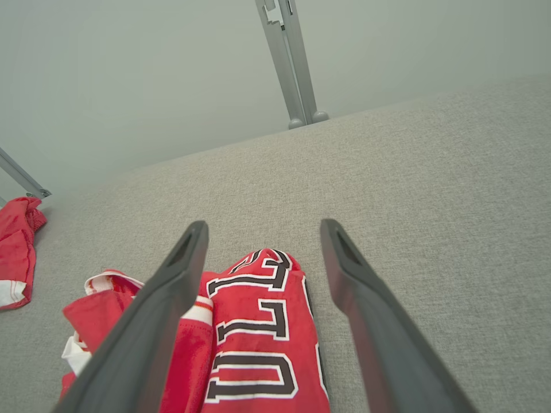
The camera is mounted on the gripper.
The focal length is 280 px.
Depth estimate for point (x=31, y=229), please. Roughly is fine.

432 mm.

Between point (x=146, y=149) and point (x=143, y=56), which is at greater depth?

Point (x=146, y=149).

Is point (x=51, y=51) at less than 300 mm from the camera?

No.

